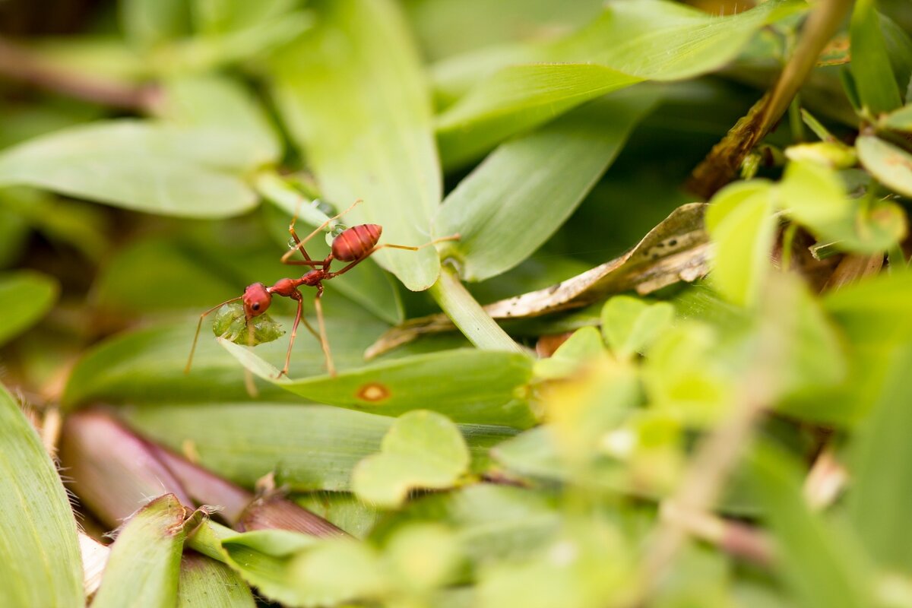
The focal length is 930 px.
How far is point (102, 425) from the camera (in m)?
0.07
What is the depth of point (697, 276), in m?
0.05
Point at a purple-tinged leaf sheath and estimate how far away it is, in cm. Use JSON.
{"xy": [113, 467], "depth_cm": 6.3}
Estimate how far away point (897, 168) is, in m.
0.05
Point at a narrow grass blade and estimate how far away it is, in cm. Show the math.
Position in the image: (286, 440)
Edge pixels: (121, 413), (512, 435)
Span in the image = √((512 - 121)² + (435 - 413)²) = 392 px
Physical span ≈ 2.5 cm
Distance from the camera = focal length × physical span / span in the image = 930 × 2.5 / 392 = 5.9 cm
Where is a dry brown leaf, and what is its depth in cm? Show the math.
Position in the image: (597, 282)
Edge pixels: (365, 356), (707, 241)
Span in the image = √((707 - 365)² + (356 - 241)²) = 361 px
Physical span ≈ 2.1 cm
Distance from the camera = focal length × physical span / span in the image = 930 × 2.1 / 361 = 5.4 cm
